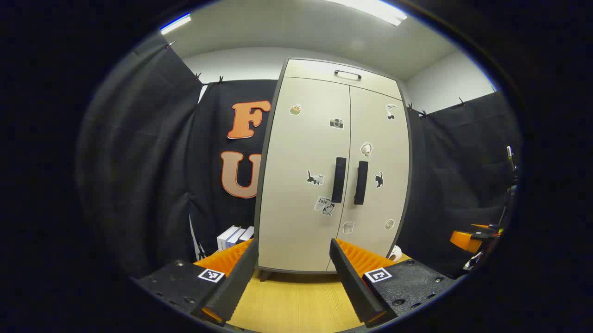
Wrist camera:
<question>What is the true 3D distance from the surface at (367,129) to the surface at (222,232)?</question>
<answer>111.6 cm</answer>
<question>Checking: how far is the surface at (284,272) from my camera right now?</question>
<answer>43.1 cm</answer>
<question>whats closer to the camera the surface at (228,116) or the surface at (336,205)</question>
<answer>the surface at (336,205)</answer>
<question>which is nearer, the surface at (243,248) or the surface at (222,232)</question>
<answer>the surface at (243,248)</answer>
